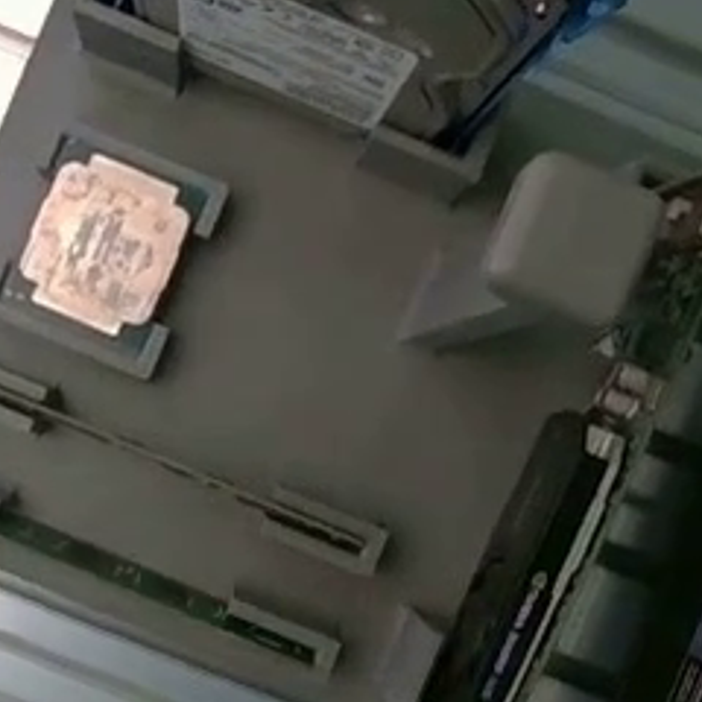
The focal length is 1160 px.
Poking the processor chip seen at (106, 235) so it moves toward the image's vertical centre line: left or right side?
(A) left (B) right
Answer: (A) left
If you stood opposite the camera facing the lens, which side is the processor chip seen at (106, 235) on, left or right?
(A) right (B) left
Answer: (A) right
